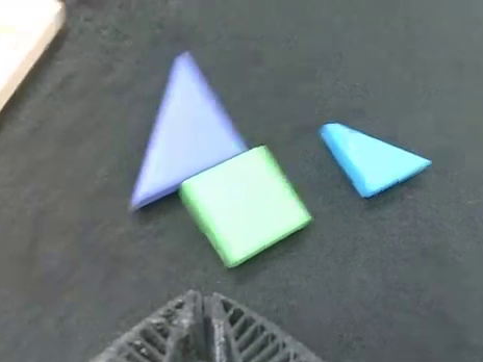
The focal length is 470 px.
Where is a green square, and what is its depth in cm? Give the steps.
Location: (244, 204)
Edges: (200, 229), (287, 179)
Span in pixels = sqrt((287 - 200)^2 + (229 - 179)^2) = 100 px
Physical span: about 3.8 cm
Distance = focal length * physical span / span in pixels = 470 * 3.8 / 100 = 17.9 cm
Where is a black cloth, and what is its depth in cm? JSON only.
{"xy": [458, 312], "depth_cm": 19.1}
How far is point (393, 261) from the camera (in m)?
0.191
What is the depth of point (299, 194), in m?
0.190
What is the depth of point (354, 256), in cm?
18.7
